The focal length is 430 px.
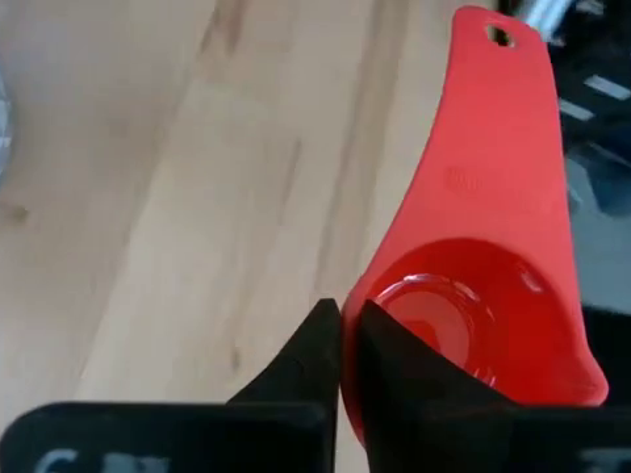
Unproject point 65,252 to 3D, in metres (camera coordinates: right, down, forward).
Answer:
(-0.115, 0.008, 0.191)

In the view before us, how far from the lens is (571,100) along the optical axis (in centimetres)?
47.0

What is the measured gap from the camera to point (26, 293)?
182 millimetres

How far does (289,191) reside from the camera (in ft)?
0.769

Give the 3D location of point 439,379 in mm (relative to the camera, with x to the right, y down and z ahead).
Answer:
(19, 22, 65)

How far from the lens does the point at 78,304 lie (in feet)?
0.613

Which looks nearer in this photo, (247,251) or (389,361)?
(389,361)

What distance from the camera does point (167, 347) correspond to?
0.636 ft

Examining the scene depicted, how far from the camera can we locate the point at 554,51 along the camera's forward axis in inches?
17.16

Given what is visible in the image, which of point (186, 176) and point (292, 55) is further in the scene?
point (292, 55)

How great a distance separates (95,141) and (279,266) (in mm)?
112

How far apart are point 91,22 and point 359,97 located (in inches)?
6.18

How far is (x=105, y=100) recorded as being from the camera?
0.216 meters

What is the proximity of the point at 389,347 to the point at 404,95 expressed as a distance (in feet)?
0.772

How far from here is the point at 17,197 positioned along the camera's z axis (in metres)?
0.191

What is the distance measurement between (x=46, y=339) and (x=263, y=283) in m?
0.100

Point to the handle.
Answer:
(509, 145)

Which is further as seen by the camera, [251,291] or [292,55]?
[292,55]
